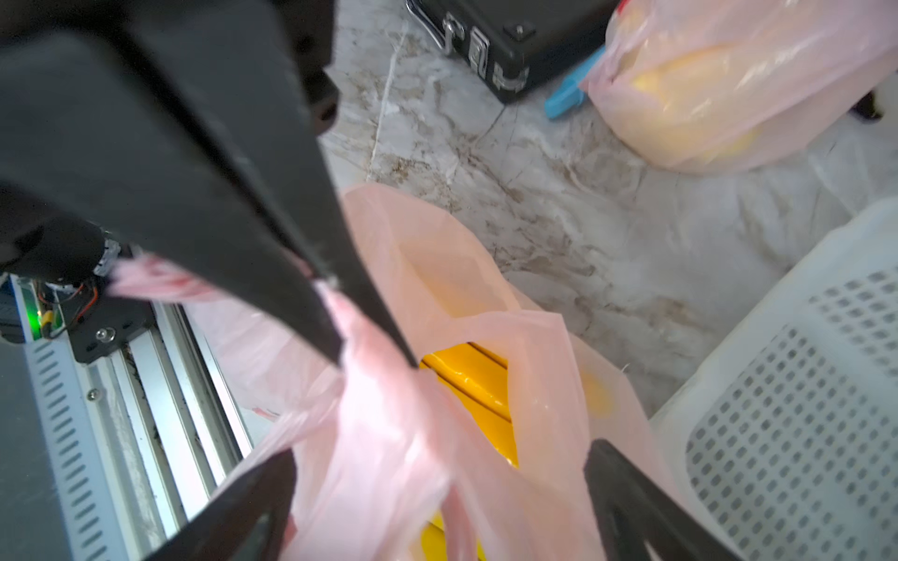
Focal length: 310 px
Query: Tell me the sideways distance I'd have to cover to line up with the white perforated basket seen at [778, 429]. [inches] Answer in JSON. Count right as positive.
Result: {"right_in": 10.9}
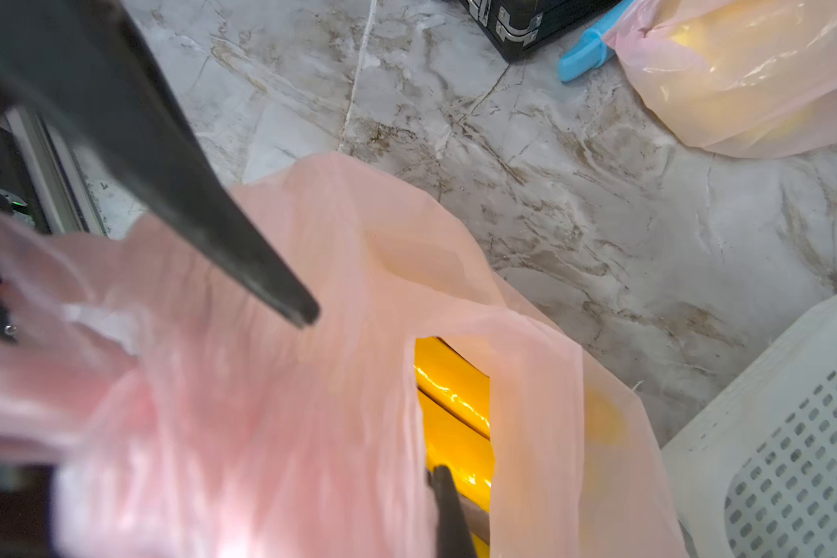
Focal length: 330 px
Query: Tell me the sideways distance I'd have to cover to line up with the white basket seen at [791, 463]. [inches] Answer in JSON. Use signs: + is right.
Result: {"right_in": 10.2}
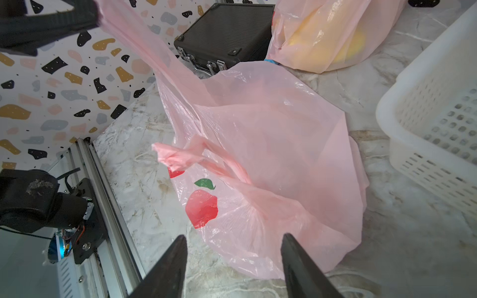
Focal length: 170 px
Query: Tell me the sideways distance I'd have to cover to line up with the white basket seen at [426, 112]. [inches] Answer in JSON. Use signs: + is right.
Result: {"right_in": 9.8}
